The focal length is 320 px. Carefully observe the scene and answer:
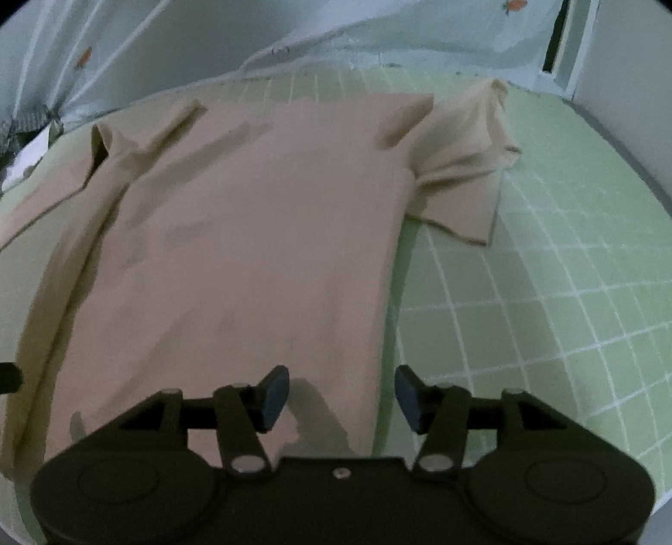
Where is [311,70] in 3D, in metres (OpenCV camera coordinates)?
(-0.043, -0.340, 0.458)

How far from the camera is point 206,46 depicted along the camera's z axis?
40.8 centimetres

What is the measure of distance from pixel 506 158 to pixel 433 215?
145 millimetres

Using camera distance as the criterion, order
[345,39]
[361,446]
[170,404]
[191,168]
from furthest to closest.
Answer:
[345,39]
[191,168]
[361,446]
[170,404]

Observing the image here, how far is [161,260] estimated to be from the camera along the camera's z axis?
0.717 ft

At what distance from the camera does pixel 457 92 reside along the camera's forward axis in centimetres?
41.8

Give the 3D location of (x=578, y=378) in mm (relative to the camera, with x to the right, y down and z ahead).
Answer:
(158, 66, 156)

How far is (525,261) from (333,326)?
156mm

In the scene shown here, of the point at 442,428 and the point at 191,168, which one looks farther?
the point at 191,168

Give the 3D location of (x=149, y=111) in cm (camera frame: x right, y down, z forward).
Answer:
(-31.4, -27.7, 42.3)

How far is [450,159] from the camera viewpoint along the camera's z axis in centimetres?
26.3

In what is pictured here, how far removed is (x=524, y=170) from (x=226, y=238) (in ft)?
0.989

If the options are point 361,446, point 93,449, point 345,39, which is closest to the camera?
point 93,449

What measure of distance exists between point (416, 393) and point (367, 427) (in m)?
0.055

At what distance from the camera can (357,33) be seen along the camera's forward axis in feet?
1.364

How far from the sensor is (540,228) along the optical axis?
0.774 ft

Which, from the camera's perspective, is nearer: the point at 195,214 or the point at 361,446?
the point at 361,446

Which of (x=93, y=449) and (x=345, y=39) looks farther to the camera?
(x=345, y=39)

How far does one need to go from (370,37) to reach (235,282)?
1.540 feet

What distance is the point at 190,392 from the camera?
0.473ft

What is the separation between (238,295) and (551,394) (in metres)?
0.209

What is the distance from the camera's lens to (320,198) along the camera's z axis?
0.247 metres

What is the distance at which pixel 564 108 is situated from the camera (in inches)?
17.63
